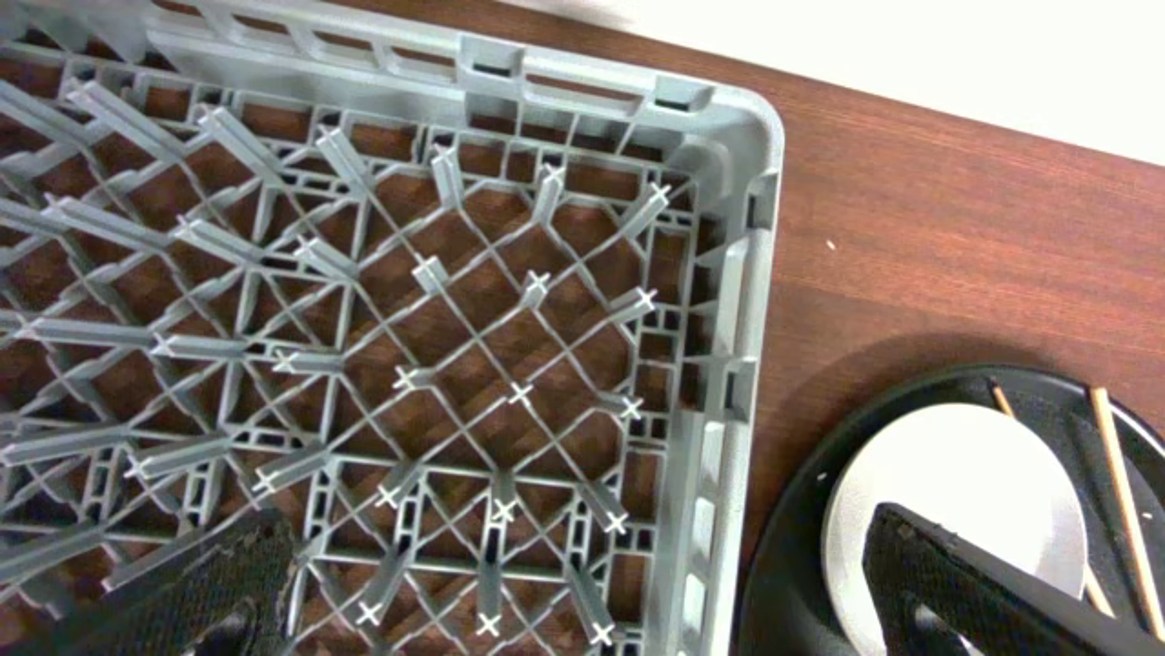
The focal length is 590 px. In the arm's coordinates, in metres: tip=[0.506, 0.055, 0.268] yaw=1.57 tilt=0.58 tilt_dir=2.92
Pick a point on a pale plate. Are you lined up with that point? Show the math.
Pale plate: pixel (956, 461)
Spot straight below the gripper: (518, 431)
Gap right in the image ≈ 0.294 m
Gap up in the image ≈ -0.020 m
Image right, in the arm's axes = (cos(yaw), sin(yaw)) = (cos(1.57), sin(1.57)) = (0.001, 1.000)
Image up, in the arm's axes = (-sin(yaw), cos(yaw)) = (-1.000, 0.001)
Move = gap right × image right + gap up × image up = 0.294 × (0.001, 1.000) + (-0.020) × (-1.000, 0.001) = (0.020, 0.294) m
Target = tip + move = (0.506, 0.055) + (0.020, 0.294) = (0.526, 0.349) m
Length of the move = √(0.020² + 0.294²) = 0.295 m
Lined up (within 0.02 m)? 0.295 ≥ 0.02, so no
